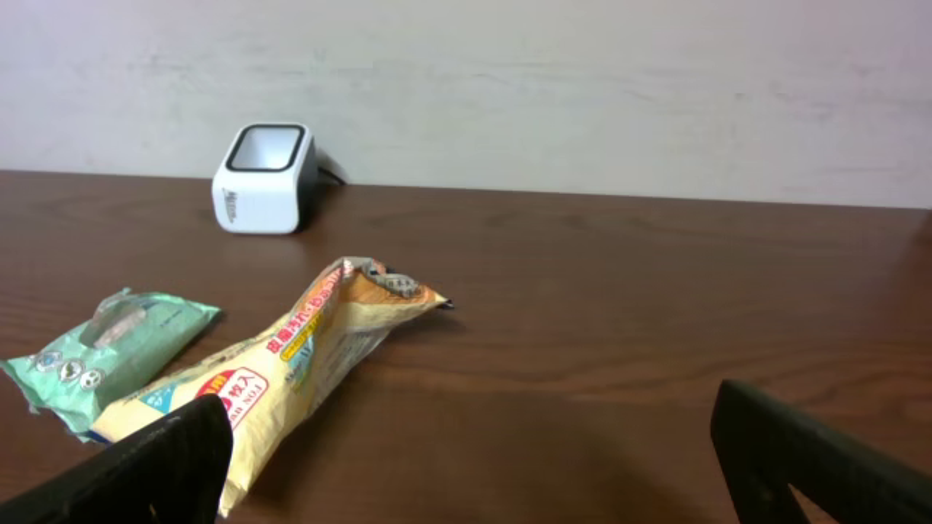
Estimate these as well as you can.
Would pulling the white barcode scanner toward the teal packet at pixel (102, 361) mean dragging it to the right in the image? Answer: No
If the goal is to get the teal packet at pixel (102, 361) farther from the photo's vertical midline, should I tap its right or left side? Answer: Right
With pixel rows counted downward from the top edge, which has the larger row number, the teal packet at pixel (102, 361) or the white barcode scanner? Answer: The teal packet
Which would a tape measure from the camera show a bigger reading for, the white barcode scanner or the teal packet at pixel (102, 361)? Answer: The white barcode scanner
If air were blown at the white barcode scanner from the photo's middle outward, which way would the white barcode scanner be pushed, right or left? Answer: Left
